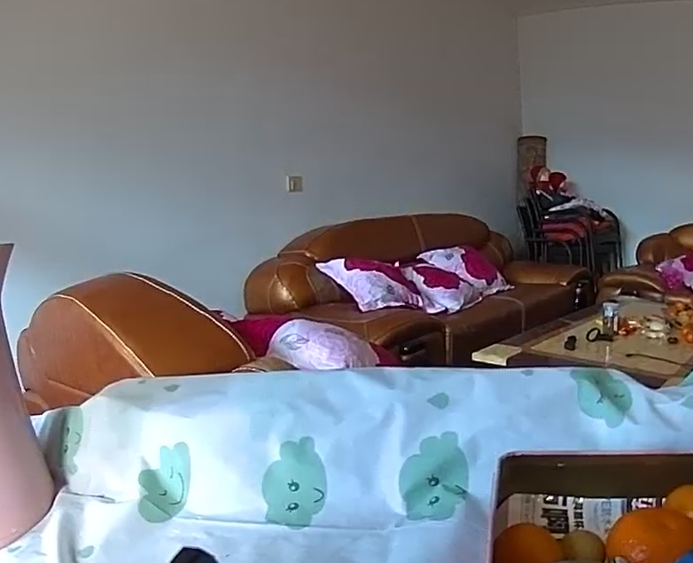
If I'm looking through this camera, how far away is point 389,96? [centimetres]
roughly 354.2 cm

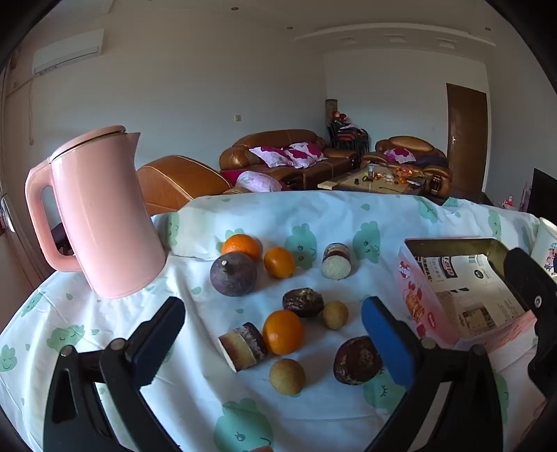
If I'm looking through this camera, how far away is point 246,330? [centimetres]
roughly 15.4 cm

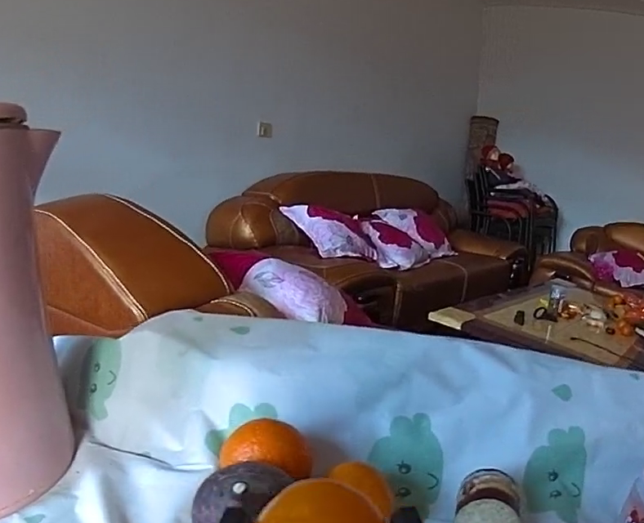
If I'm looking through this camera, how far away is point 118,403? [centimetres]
roughly 29.5 cm

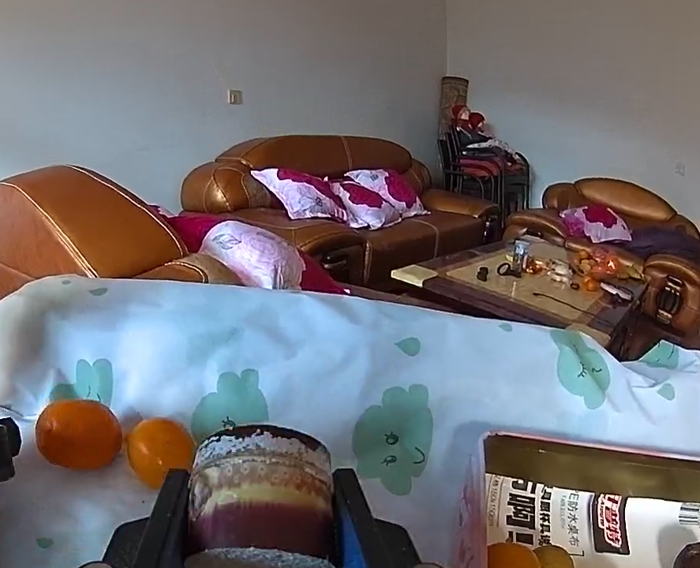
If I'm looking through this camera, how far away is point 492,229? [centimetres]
roughly 358.1 cm

